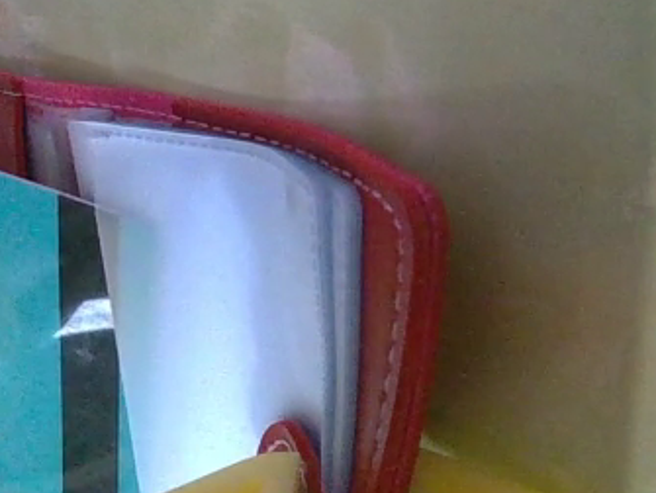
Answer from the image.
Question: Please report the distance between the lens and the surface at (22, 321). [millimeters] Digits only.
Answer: 135

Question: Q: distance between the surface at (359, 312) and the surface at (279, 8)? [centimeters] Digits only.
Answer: 3.8

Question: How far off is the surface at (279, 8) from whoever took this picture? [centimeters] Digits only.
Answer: 9.1

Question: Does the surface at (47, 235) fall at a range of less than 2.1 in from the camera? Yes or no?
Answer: no

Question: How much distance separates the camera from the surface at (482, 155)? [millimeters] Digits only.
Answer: 78

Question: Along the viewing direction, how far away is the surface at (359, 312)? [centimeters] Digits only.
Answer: 9.0

